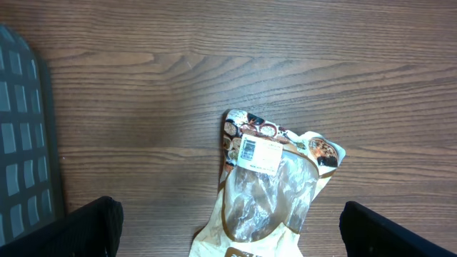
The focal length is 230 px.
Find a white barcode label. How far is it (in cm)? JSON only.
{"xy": [260, 150], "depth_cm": 27.1}
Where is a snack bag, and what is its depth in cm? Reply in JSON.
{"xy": [281, 165], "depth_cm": 27.2}
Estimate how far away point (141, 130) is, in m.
0.302
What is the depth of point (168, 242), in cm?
31.2
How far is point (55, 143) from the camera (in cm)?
28.7
